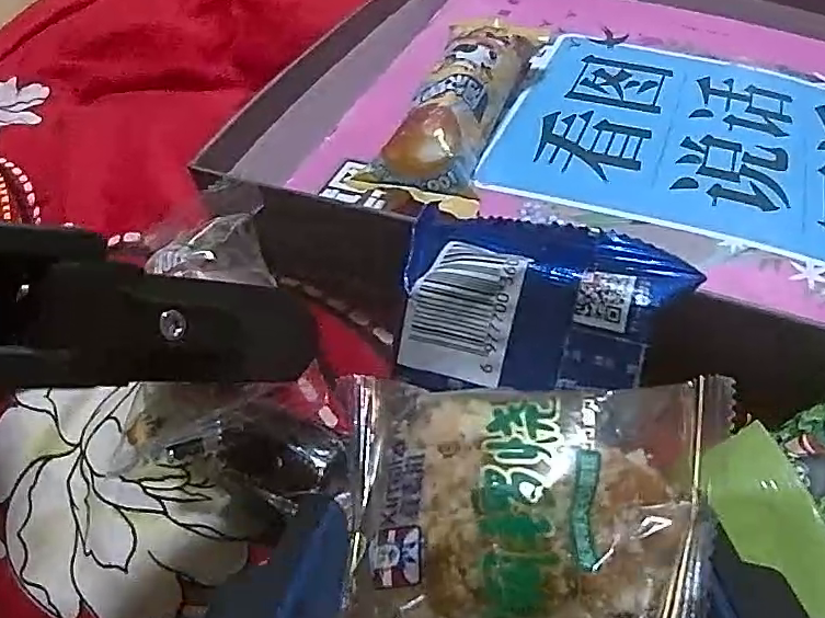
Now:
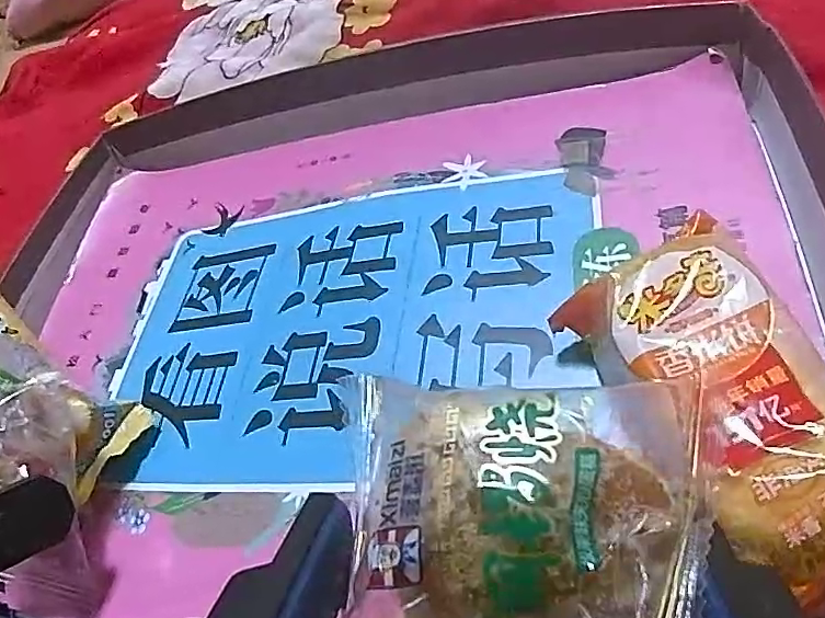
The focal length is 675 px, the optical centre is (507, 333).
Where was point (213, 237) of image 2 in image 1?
[599, 45]
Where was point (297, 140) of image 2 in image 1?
[673, 7]
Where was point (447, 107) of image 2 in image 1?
[808, 35]
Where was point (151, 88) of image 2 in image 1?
out of view
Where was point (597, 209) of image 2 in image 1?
out of view
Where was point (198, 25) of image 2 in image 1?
out of view
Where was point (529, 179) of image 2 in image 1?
out of view
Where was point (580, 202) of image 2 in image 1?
out of view
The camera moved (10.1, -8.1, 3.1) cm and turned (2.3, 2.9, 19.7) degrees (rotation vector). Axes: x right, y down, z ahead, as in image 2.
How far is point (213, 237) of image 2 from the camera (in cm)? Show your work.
In image 1: (599, 45)
Lens distortion: too large to triangulate
Depth by eye ≈ 24.8 cm
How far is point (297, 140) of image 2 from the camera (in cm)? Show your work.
In image 1: (673, 7)
Lens distortion: too large to triangulate
Depth by eye ≈ 27.4 cm
